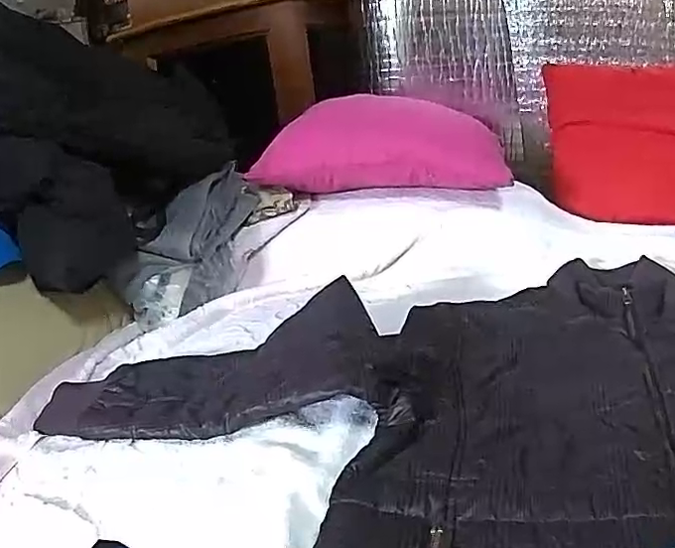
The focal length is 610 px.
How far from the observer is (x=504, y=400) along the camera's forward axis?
0.504m

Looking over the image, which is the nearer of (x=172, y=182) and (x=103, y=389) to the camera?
(x=103, y=389)

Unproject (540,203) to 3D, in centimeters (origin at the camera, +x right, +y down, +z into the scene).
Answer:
(32.4, -12.1, 94.7)

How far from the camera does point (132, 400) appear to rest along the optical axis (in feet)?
1.985

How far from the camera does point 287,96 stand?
1195 mm

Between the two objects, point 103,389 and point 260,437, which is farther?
point 103,389

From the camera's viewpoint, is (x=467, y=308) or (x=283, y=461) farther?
(x=467, y=308)

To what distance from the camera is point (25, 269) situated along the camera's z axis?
2.377ft

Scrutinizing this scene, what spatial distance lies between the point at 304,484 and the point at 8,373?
1.399ft

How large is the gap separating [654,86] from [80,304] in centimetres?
109.7

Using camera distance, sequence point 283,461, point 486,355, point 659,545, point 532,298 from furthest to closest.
point 532,298
point 486,355
point 283,461
point 659,545

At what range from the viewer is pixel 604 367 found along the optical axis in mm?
517

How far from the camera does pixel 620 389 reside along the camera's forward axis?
479 millimetres

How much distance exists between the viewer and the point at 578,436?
0.433 m

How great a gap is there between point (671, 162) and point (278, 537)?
967 millimetres

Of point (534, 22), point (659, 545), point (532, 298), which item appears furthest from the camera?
point (534, 22)

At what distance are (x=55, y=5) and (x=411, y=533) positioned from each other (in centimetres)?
561.3

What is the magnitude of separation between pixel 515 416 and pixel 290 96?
0.893 m

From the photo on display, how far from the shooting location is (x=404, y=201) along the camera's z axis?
930 millimetres

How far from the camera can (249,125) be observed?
122.0 centimetres

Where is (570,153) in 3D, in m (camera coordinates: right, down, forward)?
(0.434, -0.240, 1.089)

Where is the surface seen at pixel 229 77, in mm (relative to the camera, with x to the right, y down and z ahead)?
(-223, -404, 1196)

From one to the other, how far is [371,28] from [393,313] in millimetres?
801
